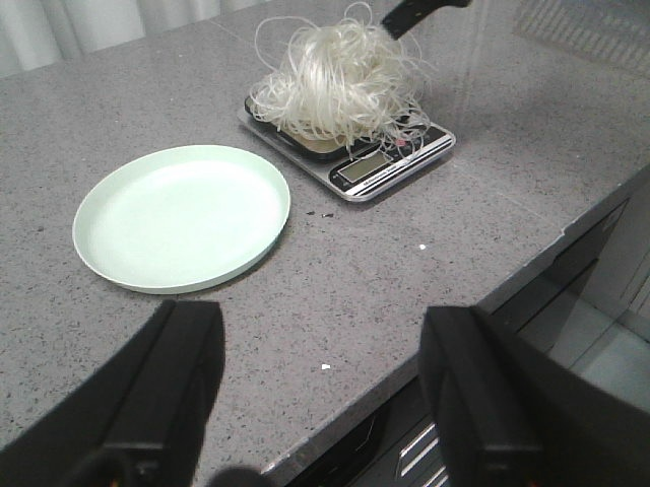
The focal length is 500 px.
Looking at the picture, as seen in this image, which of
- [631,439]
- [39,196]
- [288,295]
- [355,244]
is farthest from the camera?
[39,196]

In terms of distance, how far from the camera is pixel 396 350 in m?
0.348

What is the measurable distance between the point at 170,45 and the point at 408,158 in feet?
1.453

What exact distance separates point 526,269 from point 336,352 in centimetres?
17.6

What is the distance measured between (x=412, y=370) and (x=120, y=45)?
63.8cm

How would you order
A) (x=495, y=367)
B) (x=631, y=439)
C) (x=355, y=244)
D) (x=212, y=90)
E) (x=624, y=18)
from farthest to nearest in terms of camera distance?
(x=624, y=18) → (x=212, y=90) → (x=355, y=244) → (x=495, y=367) → (x=631, y=439)

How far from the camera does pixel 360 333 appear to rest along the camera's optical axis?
14.14 inches

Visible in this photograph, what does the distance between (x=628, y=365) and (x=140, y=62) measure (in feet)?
4.273

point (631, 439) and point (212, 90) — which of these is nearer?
point (631, 439)

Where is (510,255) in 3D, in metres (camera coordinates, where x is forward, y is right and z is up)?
(0.411, 0.152, -0.028)

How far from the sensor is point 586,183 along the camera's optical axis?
477mm

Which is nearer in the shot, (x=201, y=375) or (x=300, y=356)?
(x=201, y=375)

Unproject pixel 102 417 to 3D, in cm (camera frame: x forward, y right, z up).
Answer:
(7.4, -3.3, -2.9)

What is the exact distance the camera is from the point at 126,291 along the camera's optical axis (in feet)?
1.282

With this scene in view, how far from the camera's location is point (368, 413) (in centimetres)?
34.4

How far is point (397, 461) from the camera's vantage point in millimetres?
534

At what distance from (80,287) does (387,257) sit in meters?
0.246

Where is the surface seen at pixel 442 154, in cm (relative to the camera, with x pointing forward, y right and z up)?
(49.0, 11.4, 6.5)

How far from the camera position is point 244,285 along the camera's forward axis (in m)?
0.392

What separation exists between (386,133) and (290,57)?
0.118 m

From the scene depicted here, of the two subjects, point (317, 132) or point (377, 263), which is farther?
point (317, 132)

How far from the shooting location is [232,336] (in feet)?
1.178

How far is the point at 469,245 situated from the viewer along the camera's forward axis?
1.381ft
